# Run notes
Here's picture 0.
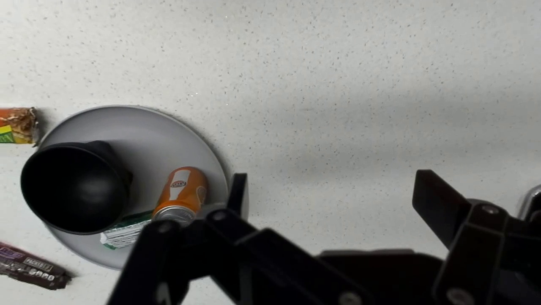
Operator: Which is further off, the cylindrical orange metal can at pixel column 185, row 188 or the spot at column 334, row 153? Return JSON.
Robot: {"estimate": "spot at column 334, row 153"}
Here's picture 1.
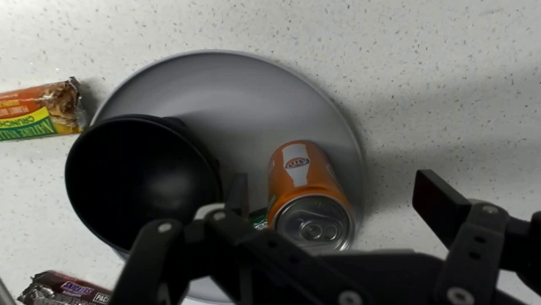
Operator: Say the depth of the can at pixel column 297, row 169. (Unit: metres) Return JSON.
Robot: {"estimate_m": 0.221}
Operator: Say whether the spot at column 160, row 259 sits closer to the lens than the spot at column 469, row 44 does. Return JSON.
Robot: {"estimate": true}
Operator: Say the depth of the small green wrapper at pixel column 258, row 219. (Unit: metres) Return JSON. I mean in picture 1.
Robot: {"estimate_m": 0.289}
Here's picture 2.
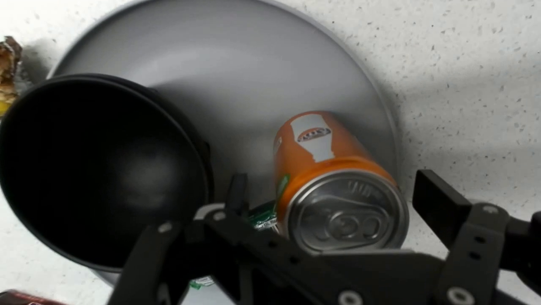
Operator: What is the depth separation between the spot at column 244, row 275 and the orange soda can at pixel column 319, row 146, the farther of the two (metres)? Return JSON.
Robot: {"estimate_m": 0.056}
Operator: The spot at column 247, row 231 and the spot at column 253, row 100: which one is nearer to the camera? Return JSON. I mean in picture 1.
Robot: {"estimate": "spot at column 247, row 231"}
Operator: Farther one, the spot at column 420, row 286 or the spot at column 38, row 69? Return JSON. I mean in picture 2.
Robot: {"estimate": "spot at column 38, row 69"}
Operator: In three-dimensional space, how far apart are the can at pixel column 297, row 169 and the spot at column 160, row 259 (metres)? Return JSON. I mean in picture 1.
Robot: {"estimate_m": 0.142}
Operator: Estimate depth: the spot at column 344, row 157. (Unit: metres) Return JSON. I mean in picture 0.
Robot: {"estimate_m": 0.457}
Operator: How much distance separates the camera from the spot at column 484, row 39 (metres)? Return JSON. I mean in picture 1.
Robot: {"estimate_m": 0.253}
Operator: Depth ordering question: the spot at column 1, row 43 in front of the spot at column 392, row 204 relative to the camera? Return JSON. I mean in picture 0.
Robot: {"estimate": true}
